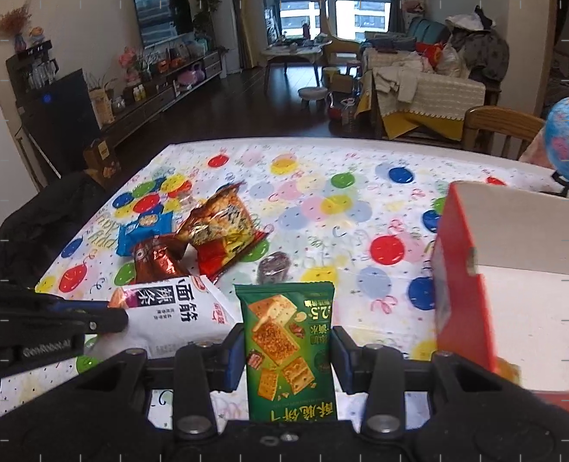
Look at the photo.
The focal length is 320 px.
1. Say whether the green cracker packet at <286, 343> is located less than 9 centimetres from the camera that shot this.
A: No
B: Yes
A
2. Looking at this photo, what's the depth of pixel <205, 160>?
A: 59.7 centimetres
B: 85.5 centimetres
A
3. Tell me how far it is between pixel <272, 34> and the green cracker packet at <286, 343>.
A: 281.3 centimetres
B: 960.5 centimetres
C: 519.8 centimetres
C
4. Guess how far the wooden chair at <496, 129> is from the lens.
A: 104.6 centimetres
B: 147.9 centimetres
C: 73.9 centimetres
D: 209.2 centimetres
C
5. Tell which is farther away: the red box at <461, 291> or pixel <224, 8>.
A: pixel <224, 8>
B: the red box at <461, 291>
A
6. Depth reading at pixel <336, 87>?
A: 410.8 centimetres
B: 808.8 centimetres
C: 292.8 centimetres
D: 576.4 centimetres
C
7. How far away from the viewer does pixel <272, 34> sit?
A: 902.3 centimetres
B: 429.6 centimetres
B
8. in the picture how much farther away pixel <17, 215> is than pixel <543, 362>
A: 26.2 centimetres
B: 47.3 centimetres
A
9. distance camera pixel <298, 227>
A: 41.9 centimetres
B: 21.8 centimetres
A
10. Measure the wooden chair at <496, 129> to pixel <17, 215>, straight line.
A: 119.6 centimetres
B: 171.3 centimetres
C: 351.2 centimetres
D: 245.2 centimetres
A
